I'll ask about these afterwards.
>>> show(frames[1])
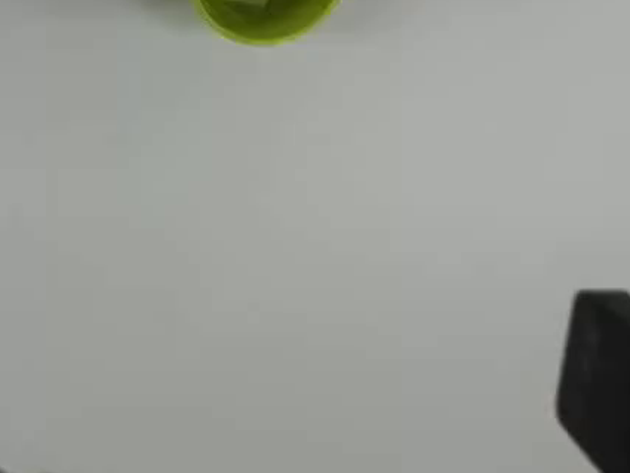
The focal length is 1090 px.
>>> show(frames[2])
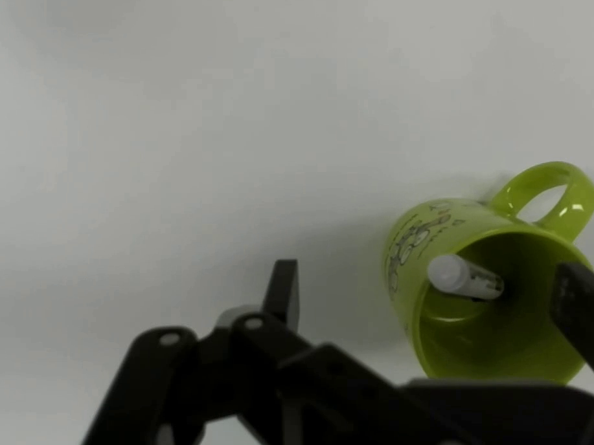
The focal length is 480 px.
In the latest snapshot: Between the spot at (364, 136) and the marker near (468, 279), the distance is thirteen centimetres.
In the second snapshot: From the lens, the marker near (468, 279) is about eighteen centimetres away.
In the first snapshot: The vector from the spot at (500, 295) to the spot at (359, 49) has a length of twenty-four centimetres.
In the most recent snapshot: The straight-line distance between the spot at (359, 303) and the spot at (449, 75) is fifteen centimetres.
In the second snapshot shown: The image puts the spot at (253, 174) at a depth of twenty-nine centimetres.
